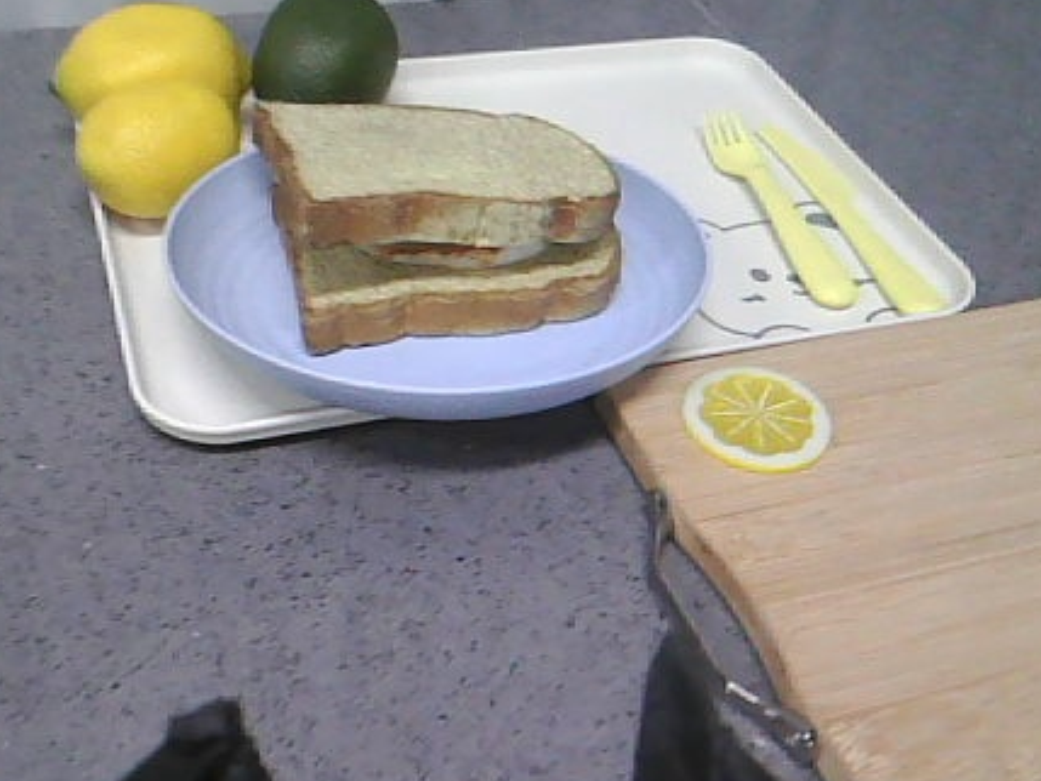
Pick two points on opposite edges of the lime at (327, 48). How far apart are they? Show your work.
Physical size ≈ 6.8 cm
Edge pixels: (258, 48), (399, 48)
Size in pixels = 399 − 258 = 141 px
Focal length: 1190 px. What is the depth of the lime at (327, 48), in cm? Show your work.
Distance = focal length × physical size / size in pixels = 1190 × 6.8 / 141 = 57.4 cm
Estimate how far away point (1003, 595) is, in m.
0.41
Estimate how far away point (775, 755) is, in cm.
37.8
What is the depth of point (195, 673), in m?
0.39
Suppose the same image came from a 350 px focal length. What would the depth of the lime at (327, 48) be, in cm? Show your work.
Distance = focal length × physical size / size in pixels = 350 × 6.8 / 141 = 16.9 cm
